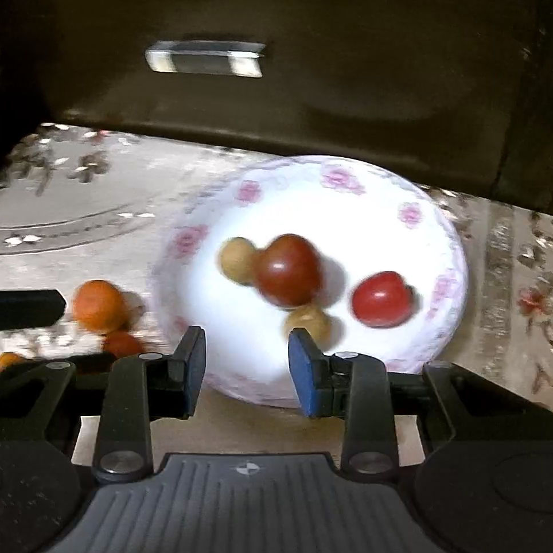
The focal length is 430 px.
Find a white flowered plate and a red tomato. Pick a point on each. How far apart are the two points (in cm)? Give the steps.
White flowered plate: pixel (369, 222), depth ≈ 27.7 cm
Red tomato: pixel (382, 300), depth ≈ 21.5 cm
Difference in the image plane ≈ 4.4 cm
Depth difference = 27.7 - 21.5 = 6.2 cm
Total distance = √(difference in the image plane² + depth difference²) = √(4.4² + 6.2²) = 7.6 cm
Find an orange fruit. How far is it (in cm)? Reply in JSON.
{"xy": [98, 307], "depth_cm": 24.6}
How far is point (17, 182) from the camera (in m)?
0.38
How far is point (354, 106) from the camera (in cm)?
29.0
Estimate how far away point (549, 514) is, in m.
0.04
